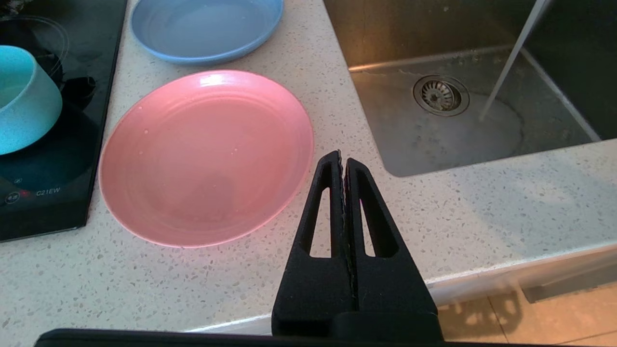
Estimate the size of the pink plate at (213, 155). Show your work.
Physical span ≈ 19.7 cm
Edge pixels: (108, 208), (304, 110)
Apparent span = √((304 - 108)² + (208 - 110)²) = 219 px
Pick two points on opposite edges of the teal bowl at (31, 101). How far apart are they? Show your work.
Physical span ≈ 8.7 cm
Edge pixels: (31, 54), (31, 143)
Apparent span = 143 - 54 = 89 px
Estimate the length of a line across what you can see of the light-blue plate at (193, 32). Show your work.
Physical span ≈ 17.3 cm
Edge pixels: (133, 32), (273, 32)
Apparent span = 273 - 133 = 140 px
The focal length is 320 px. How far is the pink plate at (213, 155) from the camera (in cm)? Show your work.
Depth = focal length · physical span / apparent span = 320 · 19.7 / 219 = 28.8 cm
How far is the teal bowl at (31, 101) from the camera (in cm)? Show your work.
Depth = focal length · physical span / apparent span = 320 · 8.7 / 89 = 31.3 cm
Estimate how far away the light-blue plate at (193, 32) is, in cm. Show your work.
Depth = focal length · physical span / apparent span = 320 · 17.3 / 140 = 39.5 cm
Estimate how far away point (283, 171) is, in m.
0.301
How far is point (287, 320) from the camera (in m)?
0.071
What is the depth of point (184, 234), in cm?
26.5
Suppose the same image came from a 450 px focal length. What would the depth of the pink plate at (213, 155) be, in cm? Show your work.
Depth = focal length · physical span / apparent span = 450 · 19.7 / 219 = 40.5 cm
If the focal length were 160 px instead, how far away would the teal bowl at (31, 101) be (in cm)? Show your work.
Depth = focal length · physical span / apparent span = 160 · 8.7 / 89 = 15.6 cm
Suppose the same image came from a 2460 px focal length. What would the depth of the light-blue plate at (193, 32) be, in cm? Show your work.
Depth = focal length · physical span / apparent span = 2460 · 17.3 / 140 = 304.0 cm
